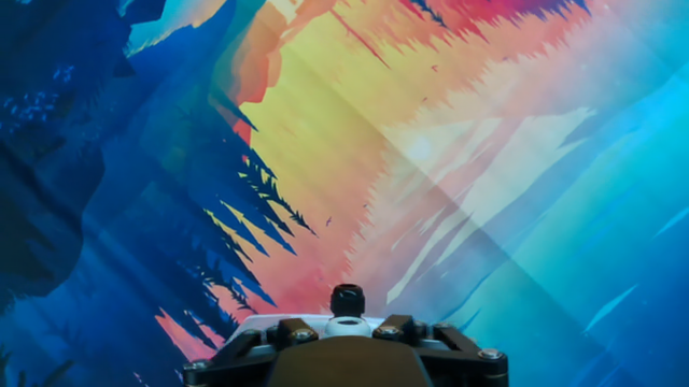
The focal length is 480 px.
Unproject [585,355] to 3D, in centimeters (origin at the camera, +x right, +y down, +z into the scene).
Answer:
(23.4, 15.4, 48.4)

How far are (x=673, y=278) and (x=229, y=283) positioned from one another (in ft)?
1.440

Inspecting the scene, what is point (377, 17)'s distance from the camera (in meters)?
0.473

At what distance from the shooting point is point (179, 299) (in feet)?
1.574

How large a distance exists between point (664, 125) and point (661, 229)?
0.337ft

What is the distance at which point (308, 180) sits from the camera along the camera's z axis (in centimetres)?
47.9

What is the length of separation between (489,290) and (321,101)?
0.250 metres

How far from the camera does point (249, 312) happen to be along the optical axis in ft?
1.578

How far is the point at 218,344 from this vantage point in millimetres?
480

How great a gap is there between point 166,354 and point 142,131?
0.722ft

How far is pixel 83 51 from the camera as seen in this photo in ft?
1.557

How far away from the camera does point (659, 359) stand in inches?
19.07

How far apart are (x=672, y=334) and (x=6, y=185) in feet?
2.207

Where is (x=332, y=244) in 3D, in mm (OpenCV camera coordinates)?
(-17, 44, 481)

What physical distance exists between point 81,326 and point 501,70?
1.579ft

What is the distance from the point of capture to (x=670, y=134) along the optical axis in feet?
1.569

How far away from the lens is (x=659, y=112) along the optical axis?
478 millimetres

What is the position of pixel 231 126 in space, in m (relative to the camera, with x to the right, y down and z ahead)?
(-0.115, -0.073, 0.477)
